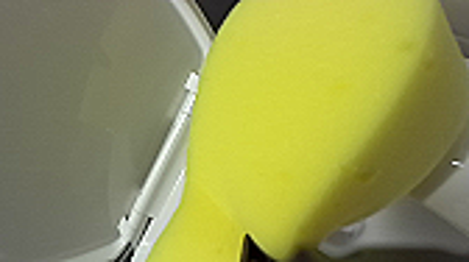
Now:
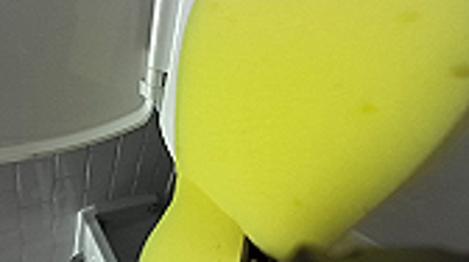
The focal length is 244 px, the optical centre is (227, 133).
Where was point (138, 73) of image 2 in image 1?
[124, 209]
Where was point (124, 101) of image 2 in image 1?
[100, 236]
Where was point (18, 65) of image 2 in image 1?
out of view
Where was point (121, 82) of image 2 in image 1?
[104, 217]
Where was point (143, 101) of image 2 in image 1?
[122, 235]
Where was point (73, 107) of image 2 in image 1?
[41, 243]
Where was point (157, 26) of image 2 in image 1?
[158, 173]
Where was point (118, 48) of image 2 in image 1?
[111, 186]
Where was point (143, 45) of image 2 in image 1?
[138, 184]
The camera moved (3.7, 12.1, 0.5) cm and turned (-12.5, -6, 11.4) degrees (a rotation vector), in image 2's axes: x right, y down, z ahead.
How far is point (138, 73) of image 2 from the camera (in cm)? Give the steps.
In image 1: (124, 209)
Lens distortion: small
With the camera's turn undone = (124, 209) rotated by (12.5, 6, -11.4) degrees = (167, 167)
Disparity in y = 167 - 73 = 94 px
Pixels from centre = 167 - 133 = 34 px
Depth = (focal length · move down - pixels from centre · move ahead) / disparity = (244 · 12.1 - 34 · 0.5) / 94 = (2952.4 - 17) / 94 = 2935.4 / 94 = 31.2 cm
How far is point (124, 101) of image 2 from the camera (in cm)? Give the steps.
In image 1: (100, 236)
Lens distortion: small
With the camera's turn undone = (100, 236) rotated by (12.5, 6, -11.4) degrees = (153, 193)
Disparity in y = 193 - 101 = 92 px
Pixels from centre = 193 - 133 = 60 px
Depth = (focal length · move down - pixels from centre · move ahead) / disparity = (244 · 12.1 - 60 · 0.5) / 92 = (2952.4 - 30) / 92 = 2922.4 / 92 = 31.8 cm
